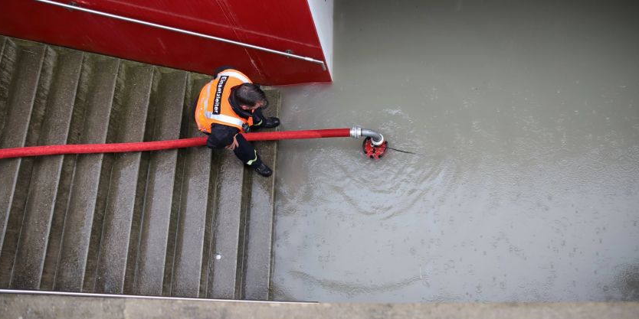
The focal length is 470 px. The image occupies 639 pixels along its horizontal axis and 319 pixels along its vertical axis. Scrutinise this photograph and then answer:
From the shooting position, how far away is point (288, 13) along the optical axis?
11.5 feet

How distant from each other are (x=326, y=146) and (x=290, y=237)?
856mm

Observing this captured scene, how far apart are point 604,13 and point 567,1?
34 centimetres

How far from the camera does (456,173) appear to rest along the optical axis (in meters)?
3.93

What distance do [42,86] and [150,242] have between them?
1.53m

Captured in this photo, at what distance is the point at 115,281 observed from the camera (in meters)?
3.41

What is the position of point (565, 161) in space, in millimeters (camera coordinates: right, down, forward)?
(2023, 19, 3861)

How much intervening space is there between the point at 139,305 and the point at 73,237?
3.17 feet

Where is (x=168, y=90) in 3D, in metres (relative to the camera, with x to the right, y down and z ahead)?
(-1.32, -0.61, 4.15)

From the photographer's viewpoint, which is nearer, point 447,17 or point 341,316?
point 341,316

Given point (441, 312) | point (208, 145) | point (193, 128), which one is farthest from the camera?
point (193, 128)

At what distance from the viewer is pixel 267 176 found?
403 cm

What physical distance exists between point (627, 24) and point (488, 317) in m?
3.26

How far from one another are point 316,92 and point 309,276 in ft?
5.52

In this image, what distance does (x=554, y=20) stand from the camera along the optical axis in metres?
4.39

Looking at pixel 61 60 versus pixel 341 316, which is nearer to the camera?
pixel 341 316

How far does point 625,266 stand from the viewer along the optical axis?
3.56 m

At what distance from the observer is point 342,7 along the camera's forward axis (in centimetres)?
477

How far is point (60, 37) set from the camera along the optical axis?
3897 mm

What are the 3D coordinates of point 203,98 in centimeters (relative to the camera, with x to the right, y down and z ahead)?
(-85, -45, 346)

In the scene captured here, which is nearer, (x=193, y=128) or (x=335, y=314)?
(x=335, y=314)

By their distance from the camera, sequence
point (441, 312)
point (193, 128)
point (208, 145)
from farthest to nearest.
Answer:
point (193, 128) > point (208, 145) > point (441, 312)

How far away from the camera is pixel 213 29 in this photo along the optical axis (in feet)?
12.2
